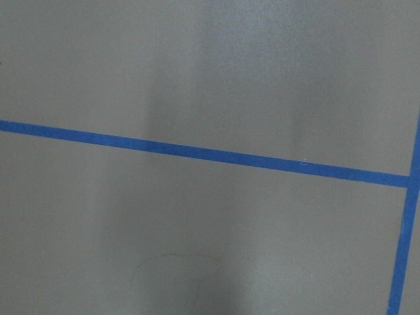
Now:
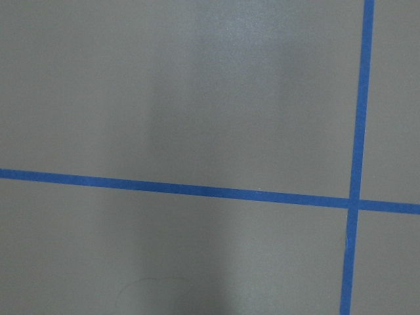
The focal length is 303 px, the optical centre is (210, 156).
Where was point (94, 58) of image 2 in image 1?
out of view
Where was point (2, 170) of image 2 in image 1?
[8, 123]
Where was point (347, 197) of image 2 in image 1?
[407, 174]
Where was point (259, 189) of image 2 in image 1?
[305, 160]
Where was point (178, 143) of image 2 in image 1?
[213, 102]
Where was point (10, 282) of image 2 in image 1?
[13, 251]
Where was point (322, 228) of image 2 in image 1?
[375, 209]
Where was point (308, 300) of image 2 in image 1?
[353, 290]
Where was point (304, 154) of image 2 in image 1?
[360, 122]
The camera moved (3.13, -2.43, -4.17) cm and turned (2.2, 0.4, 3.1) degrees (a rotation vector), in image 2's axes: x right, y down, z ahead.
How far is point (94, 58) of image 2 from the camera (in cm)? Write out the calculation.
Same point in image 1: out of view, so can't triangulate
Estimated depth ≈ 31.9 cm
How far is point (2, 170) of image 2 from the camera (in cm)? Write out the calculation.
Same point in image 1: (8, 123)
Lens distortion: small
Without the rotation = (8, 123) rotated by (-2.2, -0.4, -3.1) degrees = (4, 146)
Parallax in y = 146 - 170 = -24 px
Pixels from centre = 146 - 156 = -10 px
Depth = (focal length · move down - pixels from centre · move ahead) / parallax = (303 · (-2.43) - (-10) · (-4.17)) / (-24) = (-736.29 - 41.7) / (-24) = -777.99 / (-24) = 32.4 cm
